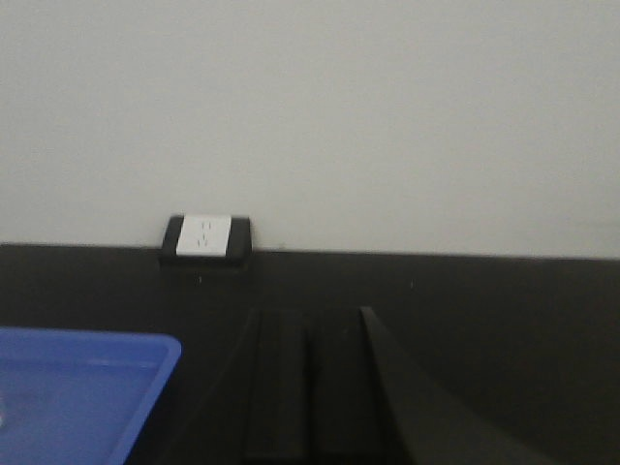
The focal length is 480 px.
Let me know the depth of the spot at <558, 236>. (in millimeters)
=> Approx. 866 millimeters.
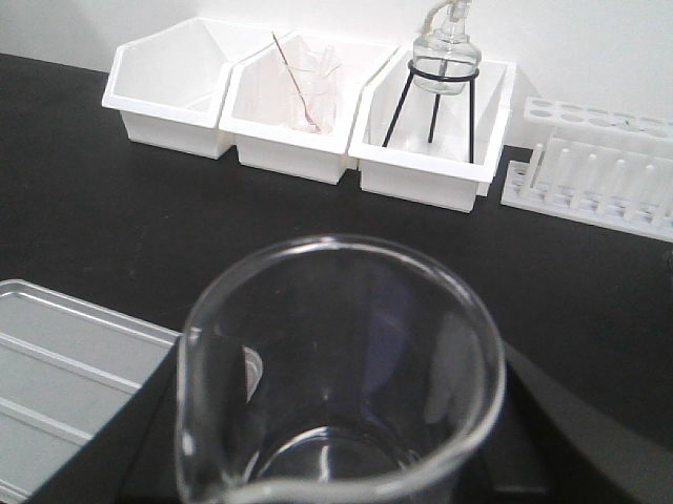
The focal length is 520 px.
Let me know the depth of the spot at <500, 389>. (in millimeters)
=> Approx. 86 millimeters.
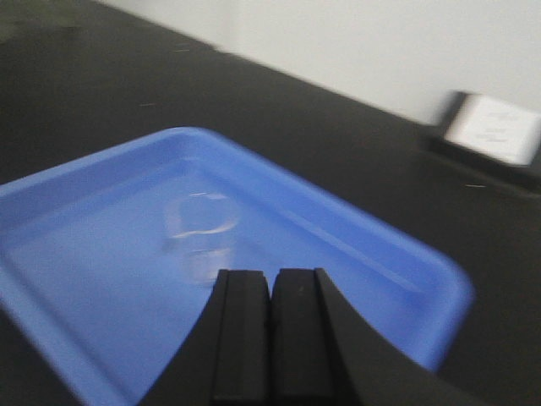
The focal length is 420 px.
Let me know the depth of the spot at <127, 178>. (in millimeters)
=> Approx. 418 millimeters.
